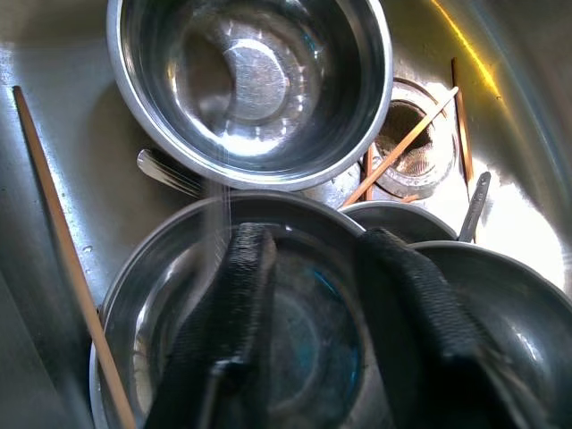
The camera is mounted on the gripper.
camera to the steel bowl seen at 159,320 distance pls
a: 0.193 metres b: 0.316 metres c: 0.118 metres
a

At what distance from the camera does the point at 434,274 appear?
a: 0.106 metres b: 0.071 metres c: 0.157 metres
b

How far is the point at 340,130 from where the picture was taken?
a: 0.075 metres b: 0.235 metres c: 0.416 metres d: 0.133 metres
b

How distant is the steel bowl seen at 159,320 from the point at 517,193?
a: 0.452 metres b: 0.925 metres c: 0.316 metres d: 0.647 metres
c

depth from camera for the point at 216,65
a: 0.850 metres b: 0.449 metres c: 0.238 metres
c

